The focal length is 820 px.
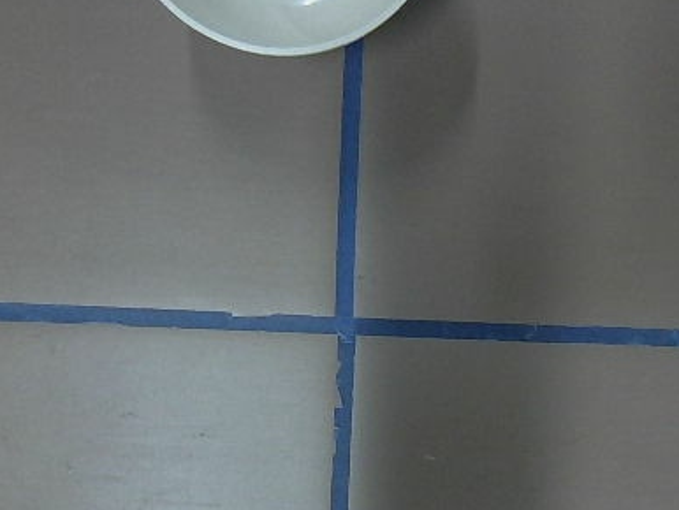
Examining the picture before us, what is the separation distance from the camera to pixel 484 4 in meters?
0.446

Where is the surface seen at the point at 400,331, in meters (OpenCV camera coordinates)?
(0.034, 0.043, 0.454)

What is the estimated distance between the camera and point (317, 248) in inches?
17.91

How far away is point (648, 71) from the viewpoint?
44.4 centimetres

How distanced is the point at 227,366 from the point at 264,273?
0.185ft

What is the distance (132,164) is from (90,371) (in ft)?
0.383

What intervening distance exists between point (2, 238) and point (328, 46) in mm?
212

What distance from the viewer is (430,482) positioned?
0.457 metres

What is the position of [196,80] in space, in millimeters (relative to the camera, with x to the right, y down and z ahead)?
(-76, -93, 455)

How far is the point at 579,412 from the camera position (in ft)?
1.481

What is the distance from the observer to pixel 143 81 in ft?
1.496

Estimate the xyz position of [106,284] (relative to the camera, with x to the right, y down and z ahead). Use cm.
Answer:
(-12.7, 1.7, 46.1)

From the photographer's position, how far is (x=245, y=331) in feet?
1.503

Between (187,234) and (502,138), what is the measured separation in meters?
0.180

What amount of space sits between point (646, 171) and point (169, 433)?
30.4 centimetres

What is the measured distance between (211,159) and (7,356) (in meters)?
0.157

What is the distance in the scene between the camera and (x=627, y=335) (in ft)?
1.471

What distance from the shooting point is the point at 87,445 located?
18.27 inches
